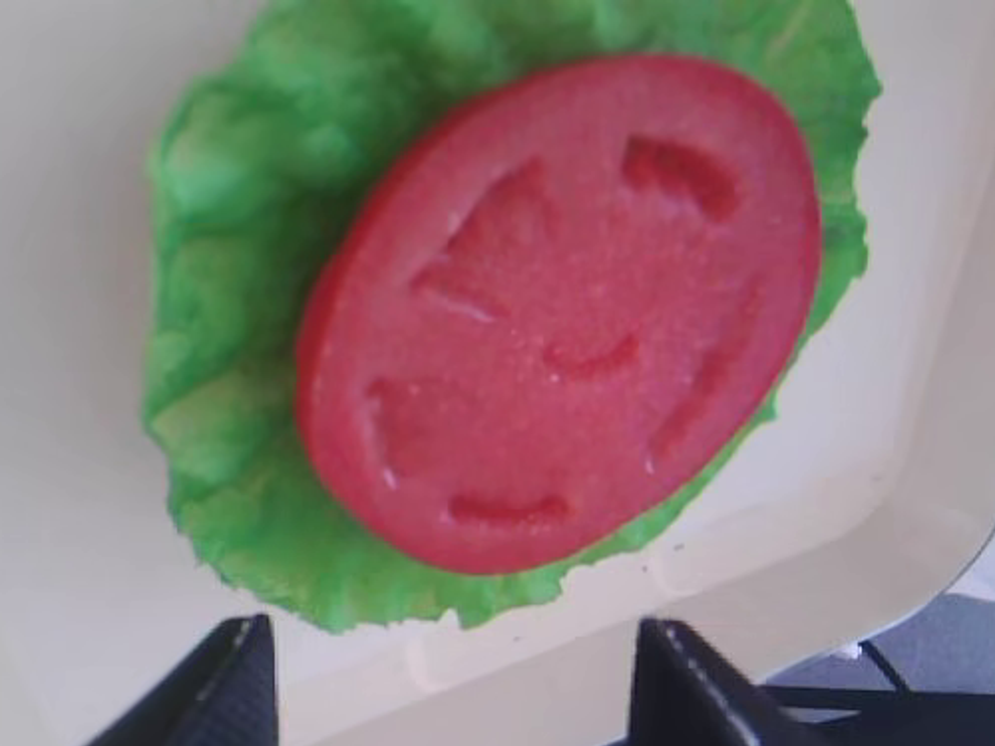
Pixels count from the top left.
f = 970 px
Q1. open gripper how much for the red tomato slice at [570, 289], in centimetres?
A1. 8.0 centimetres

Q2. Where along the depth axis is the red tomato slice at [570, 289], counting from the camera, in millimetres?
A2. 139 millimetres

